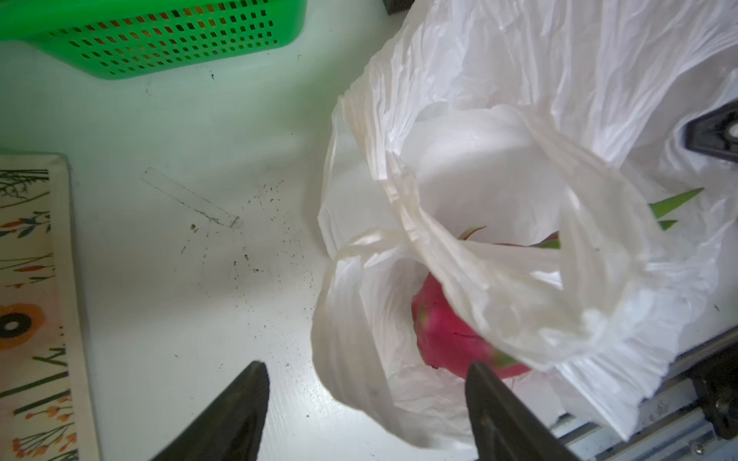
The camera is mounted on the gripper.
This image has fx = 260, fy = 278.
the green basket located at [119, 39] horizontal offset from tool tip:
left by 16.5 centimeters
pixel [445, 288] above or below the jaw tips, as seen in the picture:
above
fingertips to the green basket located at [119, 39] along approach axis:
14.9 centimeters
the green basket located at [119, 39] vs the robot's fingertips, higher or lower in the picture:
higher
